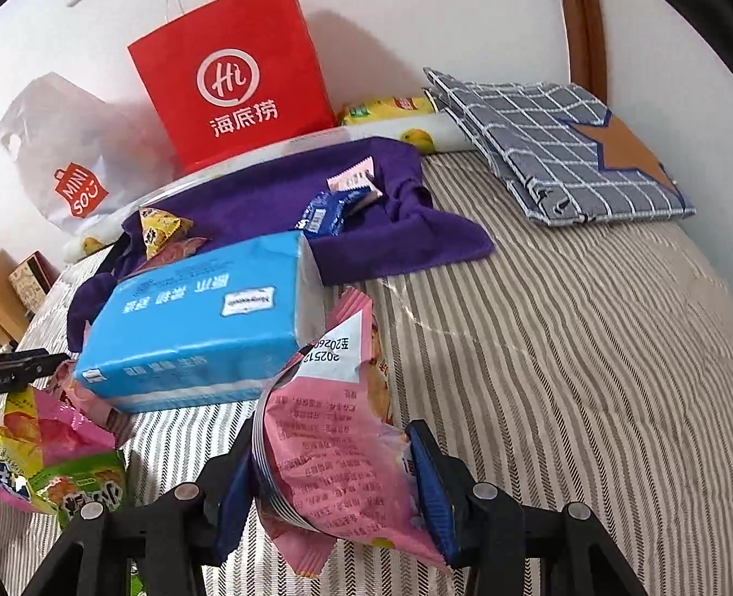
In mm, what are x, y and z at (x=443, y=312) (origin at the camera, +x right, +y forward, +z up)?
(48, 208, -8)

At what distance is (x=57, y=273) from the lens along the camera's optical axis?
610 mm

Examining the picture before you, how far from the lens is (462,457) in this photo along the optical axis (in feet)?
0.46

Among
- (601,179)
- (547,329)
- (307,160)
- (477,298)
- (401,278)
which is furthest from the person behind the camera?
(307,160)

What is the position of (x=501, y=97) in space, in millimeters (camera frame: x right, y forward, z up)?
(192, 381, 285)

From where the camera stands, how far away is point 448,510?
0.07 metres

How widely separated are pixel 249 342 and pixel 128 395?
10.4 cm

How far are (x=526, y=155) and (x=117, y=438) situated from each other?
1.328 feet

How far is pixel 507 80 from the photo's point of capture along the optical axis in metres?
0.46

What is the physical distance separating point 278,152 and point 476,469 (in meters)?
0.38

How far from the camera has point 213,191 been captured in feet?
1.23

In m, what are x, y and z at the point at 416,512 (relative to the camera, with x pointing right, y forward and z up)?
(0.015, 0.079, -0.059)

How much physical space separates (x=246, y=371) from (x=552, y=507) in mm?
163

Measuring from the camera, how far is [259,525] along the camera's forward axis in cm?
12.7

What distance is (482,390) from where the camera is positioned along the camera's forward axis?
0.540 ft

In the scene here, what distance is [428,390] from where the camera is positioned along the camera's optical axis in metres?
0.17

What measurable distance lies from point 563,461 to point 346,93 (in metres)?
0.56

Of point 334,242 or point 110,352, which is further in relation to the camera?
point 334,242

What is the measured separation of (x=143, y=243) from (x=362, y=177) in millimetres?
275

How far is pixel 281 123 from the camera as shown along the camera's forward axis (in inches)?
15.45

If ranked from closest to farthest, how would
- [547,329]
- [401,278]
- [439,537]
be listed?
[439,537]
[547,329]
[401,278]

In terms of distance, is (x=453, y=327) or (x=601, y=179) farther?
(x=601, y=179)

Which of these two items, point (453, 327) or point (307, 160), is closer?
point (453, 327)
